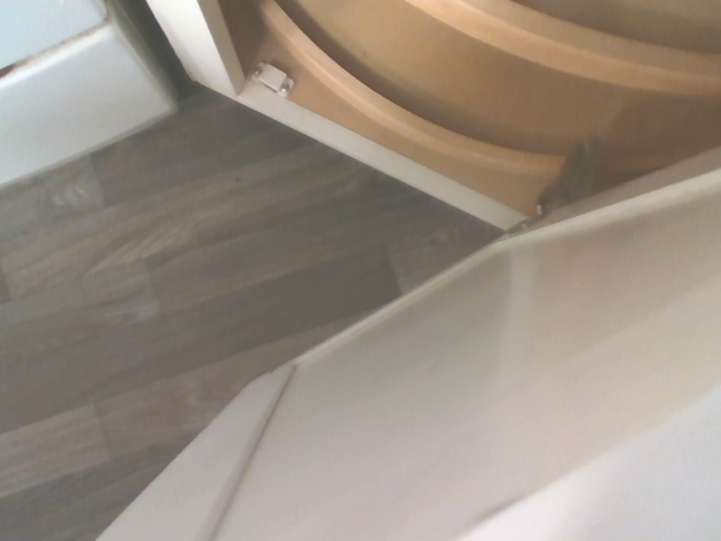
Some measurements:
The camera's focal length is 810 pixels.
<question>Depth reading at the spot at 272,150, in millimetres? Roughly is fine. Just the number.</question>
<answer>901</answer>
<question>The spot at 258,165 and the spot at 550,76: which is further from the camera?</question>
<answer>spot at 258,165</answer>
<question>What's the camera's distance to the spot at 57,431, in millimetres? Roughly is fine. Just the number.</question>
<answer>886</answer>
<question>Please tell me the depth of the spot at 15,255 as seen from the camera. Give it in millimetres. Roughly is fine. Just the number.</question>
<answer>884</answer>
